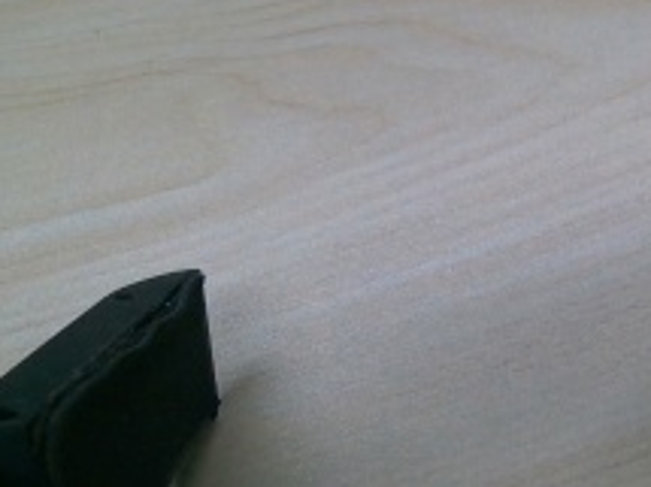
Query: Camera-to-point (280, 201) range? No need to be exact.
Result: 5 in
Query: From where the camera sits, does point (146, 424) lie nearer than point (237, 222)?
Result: yes
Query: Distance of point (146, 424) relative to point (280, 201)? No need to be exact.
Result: 2 in
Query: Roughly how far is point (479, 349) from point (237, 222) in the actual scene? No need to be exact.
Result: 2 in
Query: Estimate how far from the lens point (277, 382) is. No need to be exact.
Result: 4 in
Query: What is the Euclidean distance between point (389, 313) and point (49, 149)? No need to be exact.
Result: 3 in
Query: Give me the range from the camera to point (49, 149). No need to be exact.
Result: 5 in
